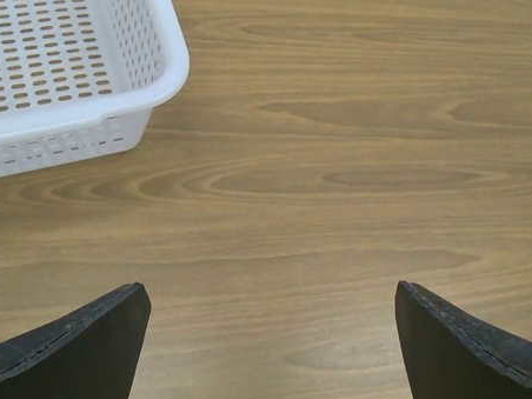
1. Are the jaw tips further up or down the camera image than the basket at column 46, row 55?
In the camera image, the jaw tips appear further down.
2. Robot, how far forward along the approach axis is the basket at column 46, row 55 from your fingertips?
That'd be 27.9cm.
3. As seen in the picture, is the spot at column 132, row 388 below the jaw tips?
Yes.
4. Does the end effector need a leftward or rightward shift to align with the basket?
For the basket, it's left.
